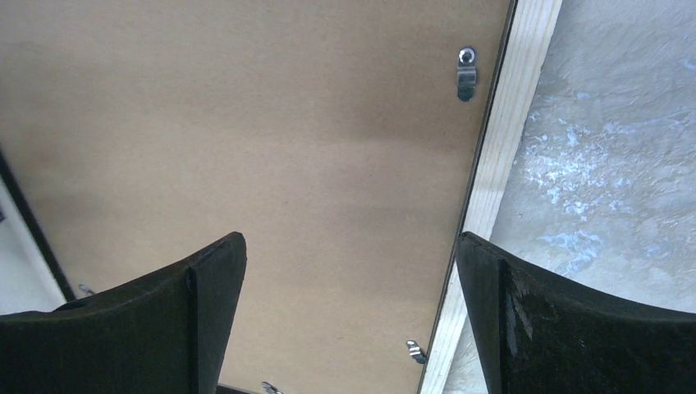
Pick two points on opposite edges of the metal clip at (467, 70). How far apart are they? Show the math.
Real span ≈ 2.4 cm
Edges: (467, 47), (467, 101)
Span in pixels = 101 − 47 = 54 px
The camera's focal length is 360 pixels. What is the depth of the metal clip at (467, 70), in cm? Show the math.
Distance from the camera = focal length × real span / span in pixels = 360 × 2.4 / 54 = 16.0 cm
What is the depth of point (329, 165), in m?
0.202
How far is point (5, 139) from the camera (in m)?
0.249
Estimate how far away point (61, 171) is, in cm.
25.2
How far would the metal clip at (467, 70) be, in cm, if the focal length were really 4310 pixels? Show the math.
Distance from the camera = focal length × real span / span in pixels = 4310 × 2.4 / 54 = 191.6 cm
